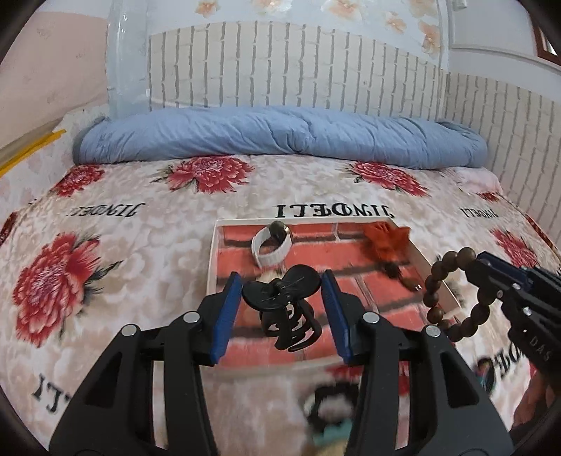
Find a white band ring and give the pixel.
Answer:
(270, 246)

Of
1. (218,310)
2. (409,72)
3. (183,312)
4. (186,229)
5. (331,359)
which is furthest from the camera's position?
(409,72)

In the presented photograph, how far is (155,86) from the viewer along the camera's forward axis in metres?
0.84

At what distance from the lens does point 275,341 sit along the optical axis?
21.4cm

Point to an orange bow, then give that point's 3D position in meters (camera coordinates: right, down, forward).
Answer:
(384, 238), at (0.165, 0.024, 0.315)

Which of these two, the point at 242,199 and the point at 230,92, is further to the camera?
the point at 230,92

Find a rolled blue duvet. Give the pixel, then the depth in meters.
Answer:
(280,133), 0.692 meters

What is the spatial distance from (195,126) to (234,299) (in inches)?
28.83

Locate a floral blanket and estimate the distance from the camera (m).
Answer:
[105, 246], 0.303 m

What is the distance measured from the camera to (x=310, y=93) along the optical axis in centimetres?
98.3

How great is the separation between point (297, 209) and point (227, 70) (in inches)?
35.41

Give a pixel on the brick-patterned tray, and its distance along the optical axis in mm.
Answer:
(212, 252), 286 mm

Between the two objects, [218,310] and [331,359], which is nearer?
[218,310]

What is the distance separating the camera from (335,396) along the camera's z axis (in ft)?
0.52

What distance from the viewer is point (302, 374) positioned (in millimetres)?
186

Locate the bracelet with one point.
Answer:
[438, 283]

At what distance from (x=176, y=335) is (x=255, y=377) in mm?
167

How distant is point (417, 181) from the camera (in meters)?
0.66

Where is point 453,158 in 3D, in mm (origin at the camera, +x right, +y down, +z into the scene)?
(789, -295, 716)

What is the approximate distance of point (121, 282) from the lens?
0.25m

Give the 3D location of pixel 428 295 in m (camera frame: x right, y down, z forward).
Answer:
(0.135, 0.066, 0.155)

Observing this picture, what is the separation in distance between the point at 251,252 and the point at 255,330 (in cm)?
13.1

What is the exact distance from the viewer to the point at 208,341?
2.61 inches
